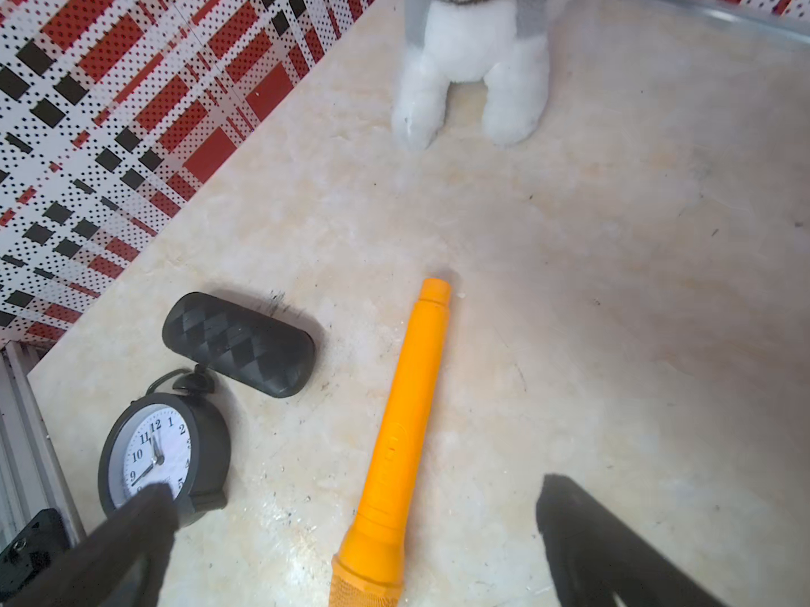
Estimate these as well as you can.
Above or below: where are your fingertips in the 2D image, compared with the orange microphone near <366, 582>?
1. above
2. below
1.
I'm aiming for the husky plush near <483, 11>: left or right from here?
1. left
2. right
2.
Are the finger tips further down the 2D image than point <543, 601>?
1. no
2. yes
1.
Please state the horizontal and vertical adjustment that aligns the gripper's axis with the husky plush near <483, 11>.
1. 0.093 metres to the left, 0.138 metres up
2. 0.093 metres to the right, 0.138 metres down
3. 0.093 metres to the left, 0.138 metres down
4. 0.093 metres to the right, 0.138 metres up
4.
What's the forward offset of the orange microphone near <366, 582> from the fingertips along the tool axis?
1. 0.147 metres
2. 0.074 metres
2.
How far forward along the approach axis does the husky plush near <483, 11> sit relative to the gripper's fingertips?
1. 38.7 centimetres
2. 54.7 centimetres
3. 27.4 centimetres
3.
